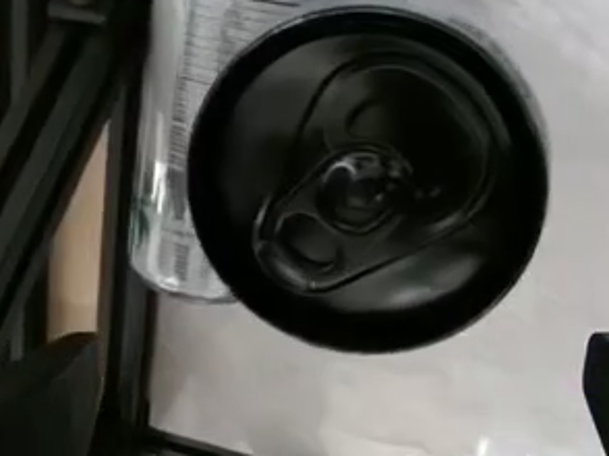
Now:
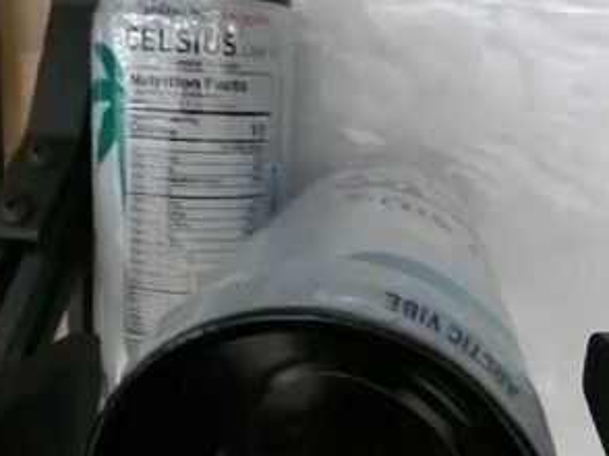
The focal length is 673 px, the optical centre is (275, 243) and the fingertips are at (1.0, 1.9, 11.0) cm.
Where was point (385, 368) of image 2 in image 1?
[432, 68]
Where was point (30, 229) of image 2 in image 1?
[98, 13]
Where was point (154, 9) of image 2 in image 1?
out of view
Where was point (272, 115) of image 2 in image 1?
out of view
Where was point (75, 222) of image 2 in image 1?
[136, 17]
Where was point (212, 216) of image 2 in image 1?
[263, 18]
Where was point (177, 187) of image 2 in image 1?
out of view
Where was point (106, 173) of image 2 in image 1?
out of view
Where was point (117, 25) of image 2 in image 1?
out of view
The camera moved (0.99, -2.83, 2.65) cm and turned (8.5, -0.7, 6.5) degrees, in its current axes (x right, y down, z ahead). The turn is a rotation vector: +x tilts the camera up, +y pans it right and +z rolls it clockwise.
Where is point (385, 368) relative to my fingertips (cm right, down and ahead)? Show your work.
In image 1: (432, 68)
Lens distortion: small
Without the rotation = (432, 68) rotated by (-8.5, 0.7, -6.5) degrees = (421, 154)
Disparity in y = 154 - 368 = -214 px
Pixels from centre = 154 - 243 = -89 px
Depth = (focal length × move down - pixels from centre × move ahead) / disparity = (673 × (-2.83) - (-89) × 2.65) / (-214) = (-1904.59 - (-235.85)) / (-214) = -1668.74 / (-214) = 7.8 cm
Right of the camera = (x - centre x) × depth / focal length = (385 - 275) × 7.8 / 673 = 1.3 cm
Down from the camera = (y - centre y) × depth / focal length = (368 - 243) × 7.8 / 673 = 1.4 cm
Offset = (right, down, depth) - fingertips = (1.3, 1.4, 7.8) - (1.0, 1.9, 11.0) = (0.3, -0.5, -3.2) cm
Is that point where the fingertips would close? maybe
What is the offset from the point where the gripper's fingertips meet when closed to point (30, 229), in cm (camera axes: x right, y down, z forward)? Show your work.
In image 1: (98, 13)
Lens distortion: small
Without the rotation = (98, 13) rotated by (-8.5, 0.7, -6.5) degrees = (95, 140)
Disparity in y = 140 - 229 = -89 px
Pixels from centre = 140 - 243 = -103 px
Depth = (focal length × move down - pixels from centre × move ahead) / disparity = (673 × (-2.83) - (-103) × 2.65) / (-89) = (-1904.59 - (-272.95)) / (-89) = -1631.64 / (-89) = 18.3 cm
Right of the camera = (x - centre x) × depth / focal length = (30 - 275) × 18.3 / 673 = -6.7 cm
Down from the camera = (y - centre y) × depth / focal length = (229 - 243) × 18.3 / 673 = -0.4 cm
Offset = (right, down, depth) - fingertips = (-6.7, -0.4, 18.3) - (1.0, 1.9, 11.0) = (-7.7, -2.3, 7.3) cm
Is that point where the fingertips would close? no
